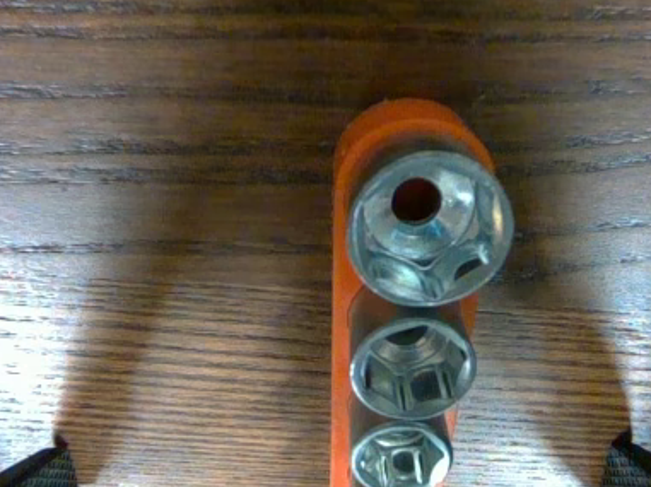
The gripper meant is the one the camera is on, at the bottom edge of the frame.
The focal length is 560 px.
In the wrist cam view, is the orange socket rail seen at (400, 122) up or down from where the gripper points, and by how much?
61 millimetres up
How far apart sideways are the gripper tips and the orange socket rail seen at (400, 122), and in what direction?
7 millimetres to the right
